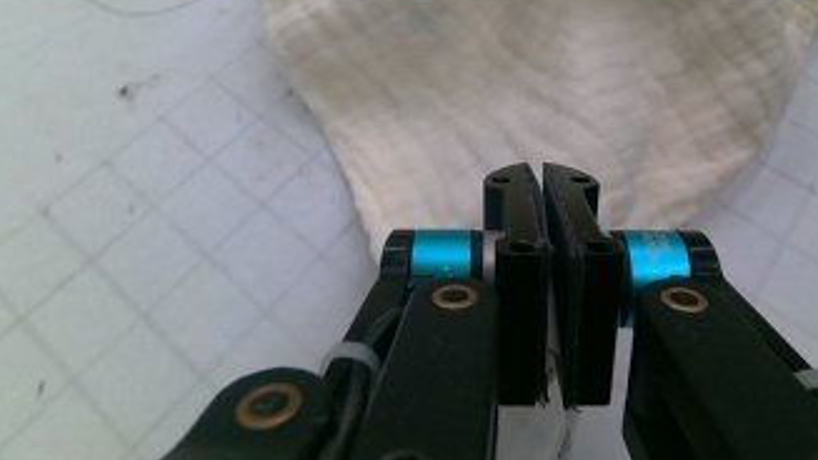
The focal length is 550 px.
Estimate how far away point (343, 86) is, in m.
0.164
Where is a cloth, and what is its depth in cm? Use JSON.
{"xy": [516, 23], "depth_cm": 16.7}
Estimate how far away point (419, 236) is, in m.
0.088
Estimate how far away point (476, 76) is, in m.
0.164
